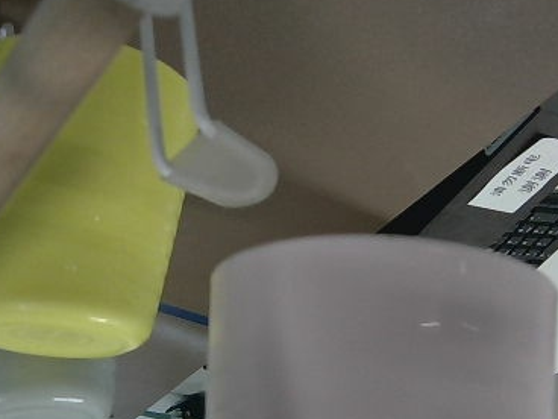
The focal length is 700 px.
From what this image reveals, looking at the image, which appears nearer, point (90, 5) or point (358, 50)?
point (90, 5)

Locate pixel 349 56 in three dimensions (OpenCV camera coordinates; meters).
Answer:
(0.035, -0.076, 0.353)

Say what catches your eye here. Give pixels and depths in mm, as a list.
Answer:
- hanging yellow cup (62, 216): 192 mm

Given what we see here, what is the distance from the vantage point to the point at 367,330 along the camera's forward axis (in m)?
0.11

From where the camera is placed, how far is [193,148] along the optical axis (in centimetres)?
15.8

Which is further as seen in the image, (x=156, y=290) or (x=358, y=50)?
(x=358, y=50)

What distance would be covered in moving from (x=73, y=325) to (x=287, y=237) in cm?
28.0

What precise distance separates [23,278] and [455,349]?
12.0cm

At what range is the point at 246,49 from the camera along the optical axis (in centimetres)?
33.8

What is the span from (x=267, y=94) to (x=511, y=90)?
0.459ft

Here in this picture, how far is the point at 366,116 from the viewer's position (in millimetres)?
388

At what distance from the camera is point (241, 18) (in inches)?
12.77

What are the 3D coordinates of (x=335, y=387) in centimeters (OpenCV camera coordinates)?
(0.9, 2.9, 11.2)

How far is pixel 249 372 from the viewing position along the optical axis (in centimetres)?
12.2

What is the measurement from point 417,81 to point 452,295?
0.28 metres

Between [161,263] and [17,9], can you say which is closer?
[161,263]

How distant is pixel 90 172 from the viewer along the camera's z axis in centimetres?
19.7

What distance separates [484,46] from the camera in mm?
364
